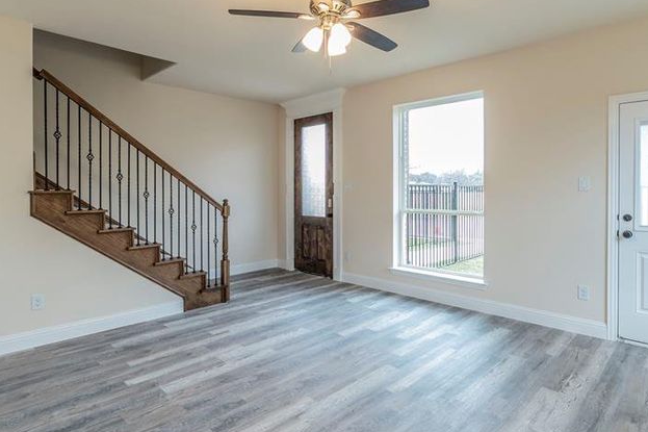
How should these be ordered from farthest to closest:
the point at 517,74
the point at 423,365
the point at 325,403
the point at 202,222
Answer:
the point at 202,222
the point at 517,74
the point at 423,365
the point at 325,403

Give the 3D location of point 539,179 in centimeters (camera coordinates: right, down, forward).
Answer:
(206, -36, 366)

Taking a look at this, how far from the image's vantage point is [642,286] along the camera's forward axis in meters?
3.21

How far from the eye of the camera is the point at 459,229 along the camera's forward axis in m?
4.47

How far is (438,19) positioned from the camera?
2978 mm

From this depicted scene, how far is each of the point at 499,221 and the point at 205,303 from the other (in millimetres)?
3272

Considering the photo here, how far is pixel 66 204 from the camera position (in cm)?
340

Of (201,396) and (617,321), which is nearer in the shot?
(201,396)

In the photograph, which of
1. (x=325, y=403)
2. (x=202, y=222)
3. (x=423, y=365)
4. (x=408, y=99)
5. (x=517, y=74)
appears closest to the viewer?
(x=325, y=403)

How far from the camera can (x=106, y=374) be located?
2.87 m

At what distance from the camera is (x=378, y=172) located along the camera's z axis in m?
4.96

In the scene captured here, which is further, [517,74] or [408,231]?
[408,231]

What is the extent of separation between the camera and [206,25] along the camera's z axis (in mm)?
3151

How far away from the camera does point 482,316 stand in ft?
13.1

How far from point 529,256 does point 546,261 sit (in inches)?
5.9

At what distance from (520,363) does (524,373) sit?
0.15 meters

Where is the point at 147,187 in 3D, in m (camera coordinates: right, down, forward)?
(-2.11, -0.35, 4.67)

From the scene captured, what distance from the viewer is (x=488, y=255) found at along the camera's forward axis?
4078 mm

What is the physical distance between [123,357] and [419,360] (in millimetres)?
2292

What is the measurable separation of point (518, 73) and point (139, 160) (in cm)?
440

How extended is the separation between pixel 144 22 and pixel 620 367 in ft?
14.9

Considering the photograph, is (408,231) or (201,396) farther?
(408,231)

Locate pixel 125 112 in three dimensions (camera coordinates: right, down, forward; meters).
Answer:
(-2.44, -1.28, 4.75)
